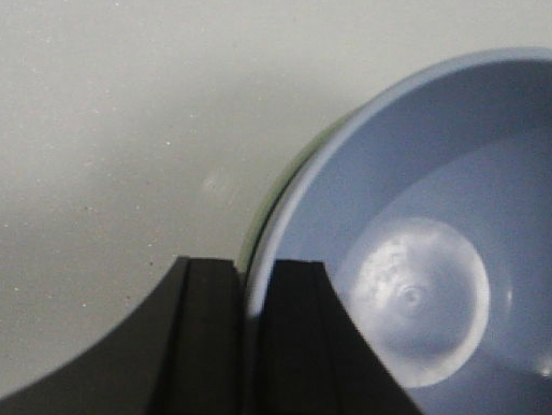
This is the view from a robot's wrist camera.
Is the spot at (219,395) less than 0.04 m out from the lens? No
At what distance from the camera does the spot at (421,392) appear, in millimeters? I'd say 174 mm.
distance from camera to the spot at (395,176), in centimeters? Around 15.7 cm.
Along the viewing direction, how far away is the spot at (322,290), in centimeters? It's about 10.4 cm away.
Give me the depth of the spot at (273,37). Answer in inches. It's roughly 7.8 in from the lens.
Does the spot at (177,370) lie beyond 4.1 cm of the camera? Yes
